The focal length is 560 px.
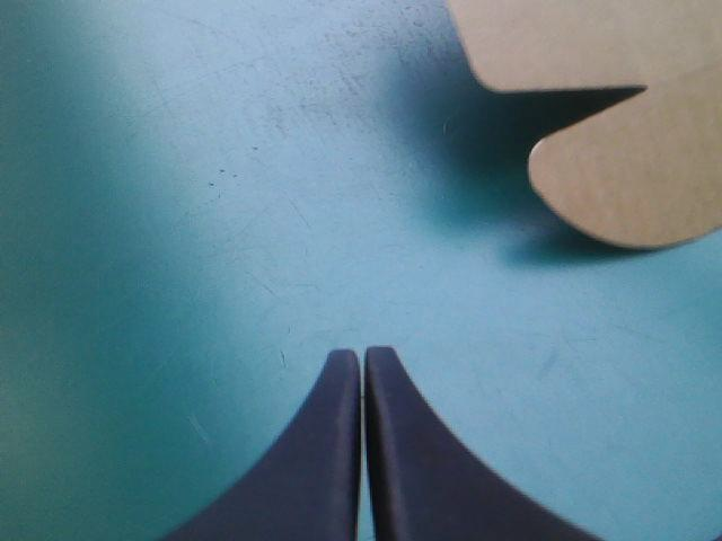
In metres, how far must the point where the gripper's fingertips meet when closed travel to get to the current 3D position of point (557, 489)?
0.200

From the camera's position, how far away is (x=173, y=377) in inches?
12.16

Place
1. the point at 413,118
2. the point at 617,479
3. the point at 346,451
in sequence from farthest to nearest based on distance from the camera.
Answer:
1. the point at 413,118
2. the point at 617,479
3. the point at 346,451

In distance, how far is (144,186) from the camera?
0.388 metres

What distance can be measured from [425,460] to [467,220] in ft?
0.984

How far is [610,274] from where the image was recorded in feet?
1.114

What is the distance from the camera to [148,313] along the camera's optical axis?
331 mm

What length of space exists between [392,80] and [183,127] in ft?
0.544

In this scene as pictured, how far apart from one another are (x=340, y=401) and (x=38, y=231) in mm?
345

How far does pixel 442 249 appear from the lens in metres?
0.352

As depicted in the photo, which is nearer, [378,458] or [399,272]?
[378,458]

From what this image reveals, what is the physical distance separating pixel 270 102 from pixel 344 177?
99mm

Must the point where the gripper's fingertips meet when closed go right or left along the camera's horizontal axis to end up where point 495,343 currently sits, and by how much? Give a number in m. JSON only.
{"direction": "right", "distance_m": 0.077}

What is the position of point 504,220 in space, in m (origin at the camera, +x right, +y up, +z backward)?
(0.097, 0.015, -0.364)

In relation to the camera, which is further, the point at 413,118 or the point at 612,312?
the point at 413,118

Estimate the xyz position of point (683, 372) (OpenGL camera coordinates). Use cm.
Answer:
(17.6, -7.0, -30.4)

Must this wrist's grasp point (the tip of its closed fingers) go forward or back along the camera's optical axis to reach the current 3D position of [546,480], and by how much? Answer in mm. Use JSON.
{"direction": "forward", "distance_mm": 154}

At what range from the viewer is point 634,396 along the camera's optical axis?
0.297 m

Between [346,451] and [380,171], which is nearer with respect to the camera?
[346,451]

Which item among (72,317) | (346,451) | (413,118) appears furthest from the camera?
(413,118)

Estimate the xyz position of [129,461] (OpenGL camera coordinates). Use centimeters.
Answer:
(-11.5, -11.1, -28.4)

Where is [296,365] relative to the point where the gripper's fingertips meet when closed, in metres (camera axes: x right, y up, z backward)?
(-0.035, -0.037, -0.191)

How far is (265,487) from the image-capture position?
69mm

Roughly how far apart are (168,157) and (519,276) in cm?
25.7

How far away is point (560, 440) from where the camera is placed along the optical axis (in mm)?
285

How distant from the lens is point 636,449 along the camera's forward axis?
28.2 centimetres

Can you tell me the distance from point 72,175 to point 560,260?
1.096ft
